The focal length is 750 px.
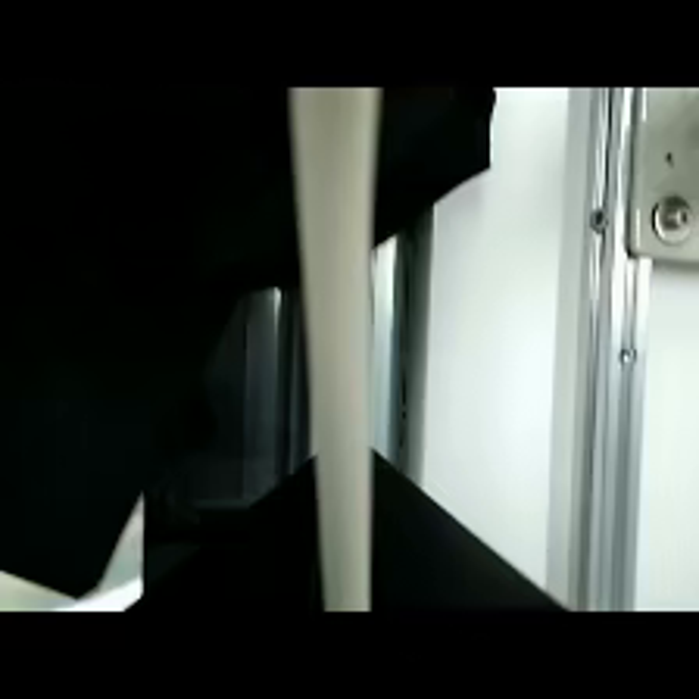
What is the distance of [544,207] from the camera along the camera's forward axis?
0.300 metres

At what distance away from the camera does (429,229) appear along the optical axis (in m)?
0.283

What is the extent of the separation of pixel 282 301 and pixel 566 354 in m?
0.124

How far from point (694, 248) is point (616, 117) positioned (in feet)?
0.200

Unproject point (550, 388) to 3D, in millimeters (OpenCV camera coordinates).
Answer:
(92, 11, 307)

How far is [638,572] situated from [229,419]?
0.629 feet

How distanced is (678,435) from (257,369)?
189mm

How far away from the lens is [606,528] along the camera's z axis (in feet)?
1.028

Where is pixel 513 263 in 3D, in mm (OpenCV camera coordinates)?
(74, -39, 298)

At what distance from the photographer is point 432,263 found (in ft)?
0.936

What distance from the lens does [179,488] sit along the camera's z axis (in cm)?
25.4

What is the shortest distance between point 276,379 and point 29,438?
0.083 m

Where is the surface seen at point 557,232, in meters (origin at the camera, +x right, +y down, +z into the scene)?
(0.094, -0.052, 0.303)

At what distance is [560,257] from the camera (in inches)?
11.98

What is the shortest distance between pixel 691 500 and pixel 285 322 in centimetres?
20.2

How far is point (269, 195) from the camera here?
25.3cm

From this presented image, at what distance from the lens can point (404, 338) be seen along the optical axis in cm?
28.4

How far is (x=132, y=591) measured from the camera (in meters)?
0.251
